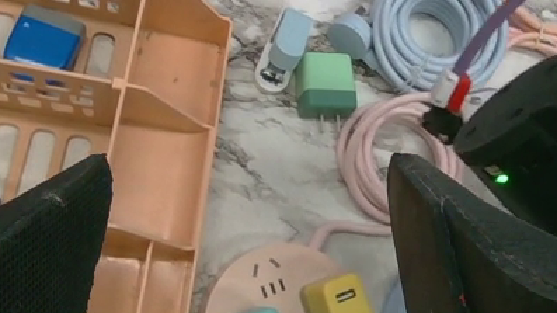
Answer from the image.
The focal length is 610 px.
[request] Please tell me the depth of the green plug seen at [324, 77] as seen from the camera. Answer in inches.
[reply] 17.9 in
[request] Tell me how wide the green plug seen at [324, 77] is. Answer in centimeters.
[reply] 4.4 cm
